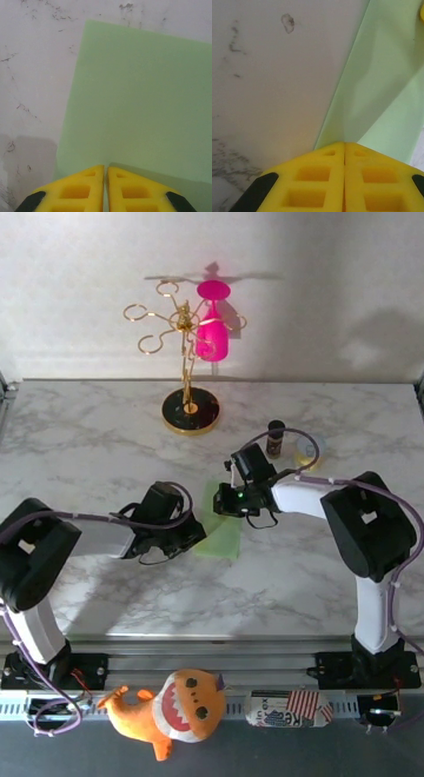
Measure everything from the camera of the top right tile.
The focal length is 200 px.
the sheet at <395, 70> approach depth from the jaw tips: 0.025 m
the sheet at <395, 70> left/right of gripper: Right
